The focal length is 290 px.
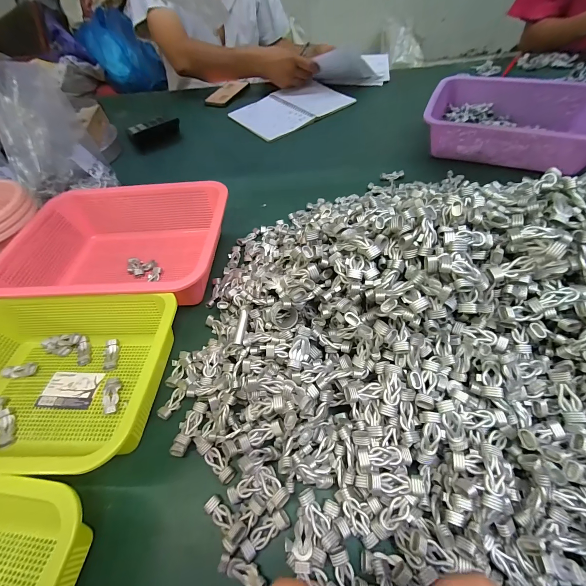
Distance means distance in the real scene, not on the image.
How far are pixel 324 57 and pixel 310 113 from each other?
0.519 ft

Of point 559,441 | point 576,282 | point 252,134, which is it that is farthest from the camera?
point 252,134

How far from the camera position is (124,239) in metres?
0.524

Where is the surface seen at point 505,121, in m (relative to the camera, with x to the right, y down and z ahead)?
(0.421, -0.341, 0.582)

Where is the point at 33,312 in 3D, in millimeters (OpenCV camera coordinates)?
(-339, 26, 382)

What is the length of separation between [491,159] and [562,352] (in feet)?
1.373

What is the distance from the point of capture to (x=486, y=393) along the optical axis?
0.250m

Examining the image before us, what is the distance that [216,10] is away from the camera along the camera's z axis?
0.215m

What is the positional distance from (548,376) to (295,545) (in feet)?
0.856

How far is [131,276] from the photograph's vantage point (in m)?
0.456

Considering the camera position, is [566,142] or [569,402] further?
[566,142]

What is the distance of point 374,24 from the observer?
1576 millimetres

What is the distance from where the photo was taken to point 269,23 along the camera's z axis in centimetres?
100.4

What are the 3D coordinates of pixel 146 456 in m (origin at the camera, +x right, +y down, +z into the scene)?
(-0.153, 0.170, 0.305)

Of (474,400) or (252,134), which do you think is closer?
(474,400)

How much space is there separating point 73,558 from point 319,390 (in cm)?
24.7

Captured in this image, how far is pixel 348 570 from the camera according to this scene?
0.767 ft

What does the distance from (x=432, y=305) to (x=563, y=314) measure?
122 mm

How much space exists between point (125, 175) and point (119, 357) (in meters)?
0.511

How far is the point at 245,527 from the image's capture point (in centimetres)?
25.2

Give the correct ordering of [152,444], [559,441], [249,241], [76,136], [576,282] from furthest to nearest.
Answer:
[76,136], [249,241], [152,444], [576,282], [559,441]

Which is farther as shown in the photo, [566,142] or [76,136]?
[76,136]

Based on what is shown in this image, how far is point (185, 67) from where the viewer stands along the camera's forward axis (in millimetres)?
802
